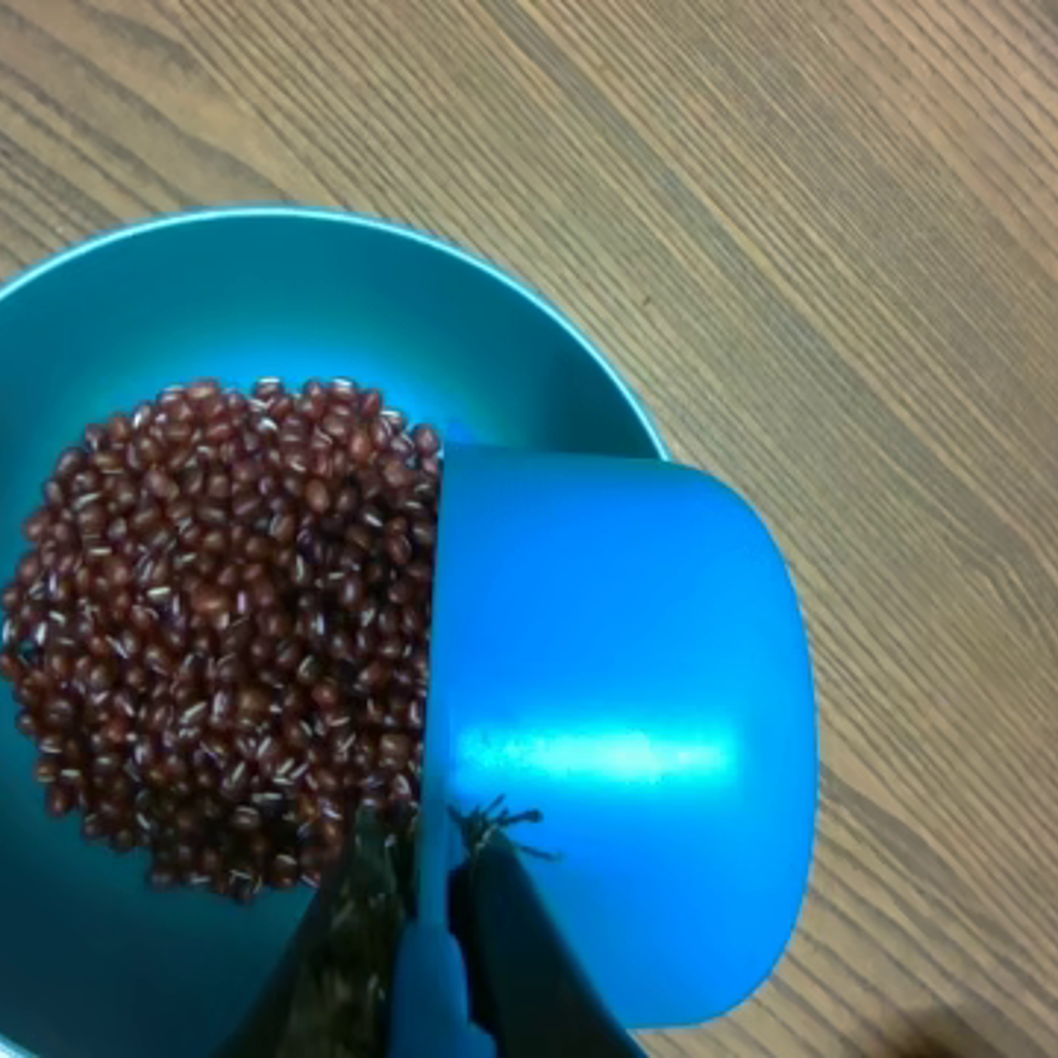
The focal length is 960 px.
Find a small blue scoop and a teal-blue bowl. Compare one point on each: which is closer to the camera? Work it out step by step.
Small blue scoop: at (621, 692), depth ~ 10.4 cm
Teal-blue bowl: at (80, 965), depth ~ 18.9 cm
Compare the depths: 10.4 < 18.9
Closer to the camera: small blue scoop
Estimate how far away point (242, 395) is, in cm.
23.2
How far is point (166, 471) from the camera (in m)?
0.221
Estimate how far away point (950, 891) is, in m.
0.318
